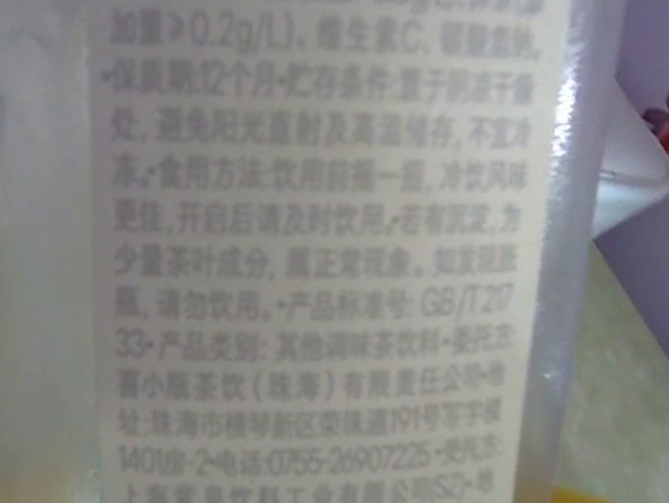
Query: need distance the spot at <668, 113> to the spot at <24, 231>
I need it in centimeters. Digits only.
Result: 75.0
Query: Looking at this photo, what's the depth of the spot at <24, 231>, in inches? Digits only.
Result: 2.0
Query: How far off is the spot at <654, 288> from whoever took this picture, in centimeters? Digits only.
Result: 72.7
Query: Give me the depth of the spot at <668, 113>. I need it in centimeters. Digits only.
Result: 70.0
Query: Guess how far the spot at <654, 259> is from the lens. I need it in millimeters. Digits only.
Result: 723
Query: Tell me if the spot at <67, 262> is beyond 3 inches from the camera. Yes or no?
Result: no
